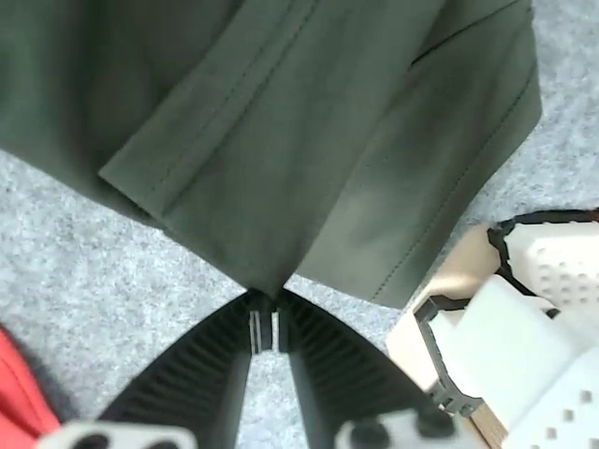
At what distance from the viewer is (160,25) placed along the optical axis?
0.126m

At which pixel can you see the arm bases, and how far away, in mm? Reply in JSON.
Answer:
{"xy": [525, 327], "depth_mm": 192}

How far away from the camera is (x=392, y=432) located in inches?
2.88

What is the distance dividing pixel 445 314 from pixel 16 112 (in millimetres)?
197

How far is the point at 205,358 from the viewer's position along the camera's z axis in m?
0.098

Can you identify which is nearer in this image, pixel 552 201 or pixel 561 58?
pixel 561 58

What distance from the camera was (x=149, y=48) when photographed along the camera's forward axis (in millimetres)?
126

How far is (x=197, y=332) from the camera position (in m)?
0.107

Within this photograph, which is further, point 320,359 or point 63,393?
point 63,393

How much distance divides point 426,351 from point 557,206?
0.100m

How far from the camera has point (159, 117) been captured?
13.3 cm

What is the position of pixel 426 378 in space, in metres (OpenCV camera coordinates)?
(0.074, 0.089, 0.246)

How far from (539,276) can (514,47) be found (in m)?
0.105

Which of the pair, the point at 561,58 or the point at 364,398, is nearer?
the point at 364,398

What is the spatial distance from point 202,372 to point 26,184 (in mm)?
95

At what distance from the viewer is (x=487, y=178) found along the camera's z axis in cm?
17.8

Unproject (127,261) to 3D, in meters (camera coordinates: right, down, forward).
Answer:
(-0.065, 0.014, 0.161)

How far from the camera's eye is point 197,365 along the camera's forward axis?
0.096 m
